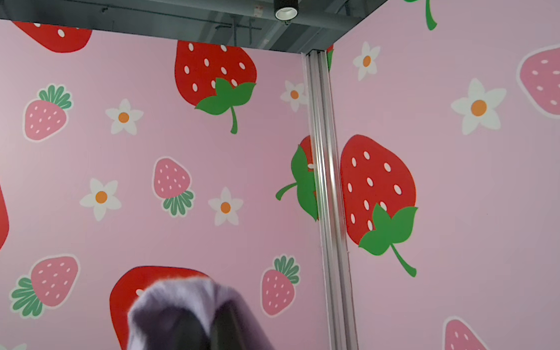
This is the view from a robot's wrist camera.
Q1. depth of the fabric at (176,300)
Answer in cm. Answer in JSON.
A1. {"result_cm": 9.1}

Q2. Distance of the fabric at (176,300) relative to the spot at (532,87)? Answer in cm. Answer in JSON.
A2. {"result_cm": 44.1}

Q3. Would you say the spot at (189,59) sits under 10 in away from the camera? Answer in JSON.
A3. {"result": false}

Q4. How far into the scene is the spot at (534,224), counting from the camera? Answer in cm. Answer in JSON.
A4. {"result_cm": 41.2}

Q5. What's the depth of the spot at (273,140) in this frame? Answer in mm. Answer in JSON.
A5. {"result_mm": 664}

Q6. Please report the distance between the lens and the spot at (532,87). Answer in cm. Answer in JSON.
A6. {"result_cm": 40.5}

